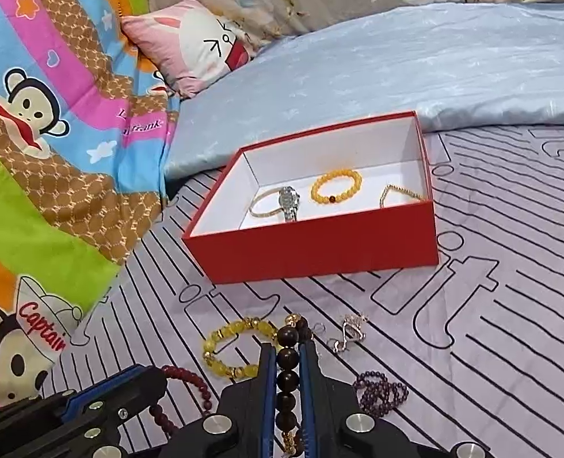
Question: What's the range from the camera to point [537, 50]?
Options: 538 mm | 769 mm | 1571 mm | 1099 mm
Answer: 538 mm

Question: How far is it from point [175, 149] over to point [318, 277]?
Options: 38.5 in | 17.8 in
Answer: 17.8 in

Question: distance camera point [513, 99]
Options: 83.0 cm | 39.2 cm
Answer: 39.2 cm

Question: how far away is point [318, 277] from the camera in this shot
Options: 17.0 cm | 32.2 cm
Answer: 32.2 cm

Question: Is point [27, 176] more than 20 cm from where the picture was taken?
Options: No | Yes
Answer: Yes

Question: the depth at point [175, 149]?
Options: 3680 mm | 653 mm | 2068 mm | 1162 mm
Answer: 653 mm

